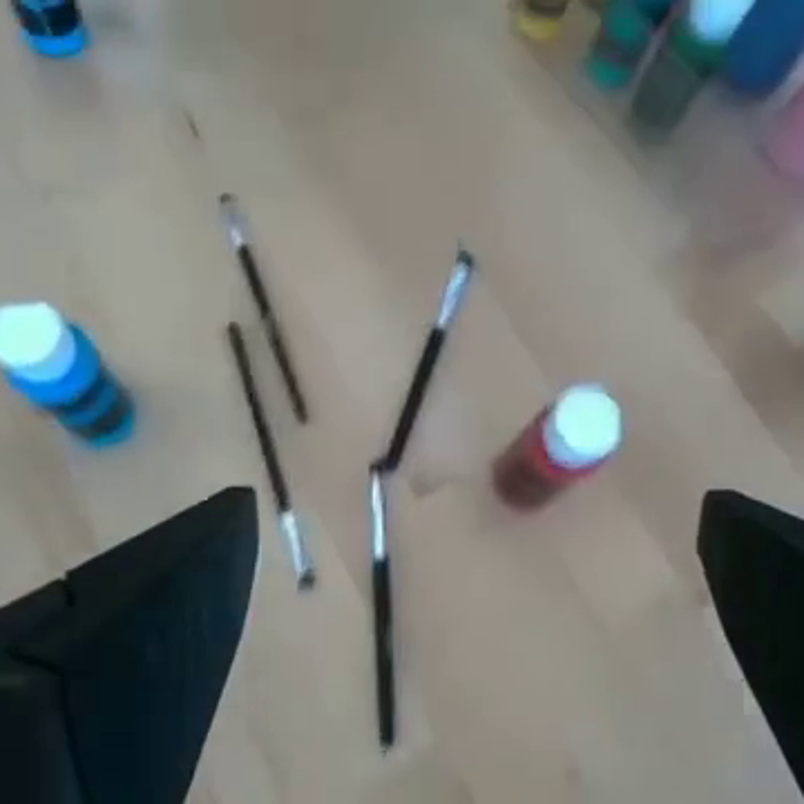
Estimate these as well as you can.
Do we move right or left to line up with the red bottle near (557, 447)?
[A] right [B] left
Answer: [A]
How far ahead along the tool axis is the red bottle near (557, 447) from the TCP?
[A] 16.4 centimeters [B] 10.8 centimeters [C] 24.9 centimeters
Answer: [A]
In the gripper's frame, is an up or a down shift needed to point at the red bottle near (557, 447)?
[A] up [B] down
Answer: [B]
